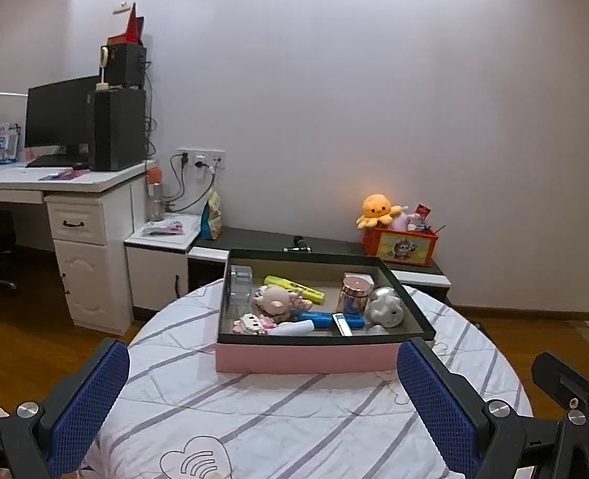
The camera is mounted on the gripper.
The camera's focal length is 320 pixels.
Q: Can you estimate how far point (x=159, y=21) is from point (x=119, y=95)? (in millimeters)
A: 518
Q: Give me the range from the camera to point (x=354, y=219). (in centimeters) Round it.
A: 161
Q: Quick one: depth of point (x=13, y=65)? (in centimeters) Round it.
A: 125
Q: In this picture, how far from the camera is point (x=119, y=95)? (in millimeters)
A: 1112
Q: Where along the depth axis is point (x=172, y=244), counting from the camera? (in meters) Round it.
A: 1.29
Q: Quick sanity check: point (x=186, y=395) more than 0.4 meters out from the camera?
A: Nope.
